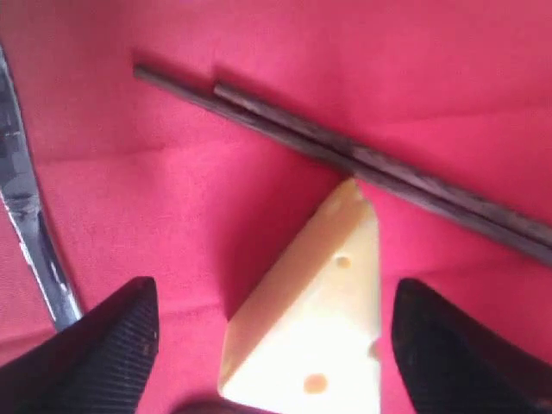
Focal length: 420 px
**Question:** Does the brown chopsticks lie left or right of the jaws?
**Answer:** right

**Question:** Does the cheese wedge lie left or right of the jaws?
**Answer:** right

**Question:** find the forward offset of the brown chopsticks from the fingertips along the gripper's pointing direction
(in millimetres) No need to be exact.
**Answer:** 31mm

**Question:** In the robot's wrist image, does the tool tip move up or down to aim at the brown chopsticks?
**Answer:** up

